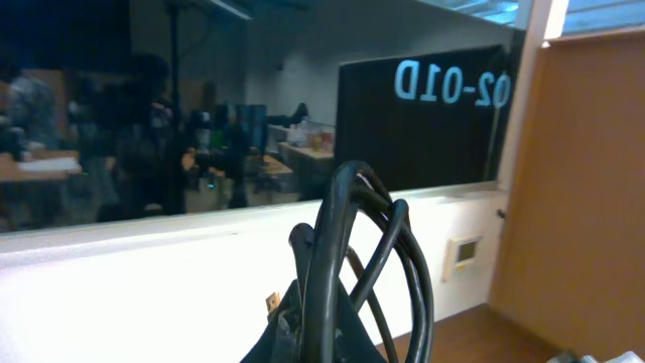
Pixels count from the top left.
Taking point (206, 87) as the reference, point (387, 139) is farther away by 22.0 cm.
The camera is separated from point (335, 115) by 67.2 cm.
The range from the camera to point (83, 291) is 48.3 cm.
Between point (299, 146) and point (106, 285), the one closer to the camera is point (106, 285).
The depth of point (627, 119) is 72.5 cm.
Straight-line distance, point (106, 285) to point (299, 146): 39.8 cm.
